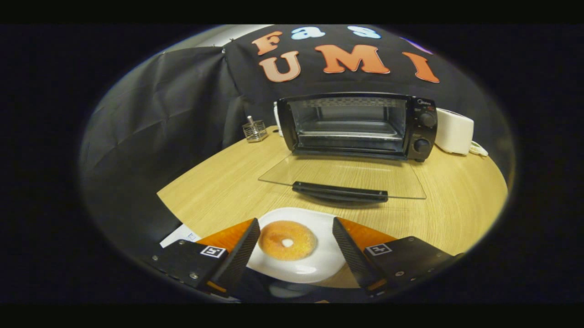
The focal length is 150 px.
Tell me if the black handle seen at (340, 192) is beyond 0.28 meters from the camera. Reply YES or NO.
NO
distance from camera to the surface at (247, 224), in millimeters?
130 millimeters
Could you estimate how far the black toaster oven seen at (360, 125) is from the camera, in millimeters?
412 millimeters
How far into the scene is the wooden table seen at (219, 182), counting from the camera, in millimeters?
378 millimeters
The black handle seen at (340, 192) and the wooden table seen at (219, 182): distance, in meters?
0.330 meters
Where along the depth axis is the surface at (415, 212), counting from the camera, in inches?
6.5 inches
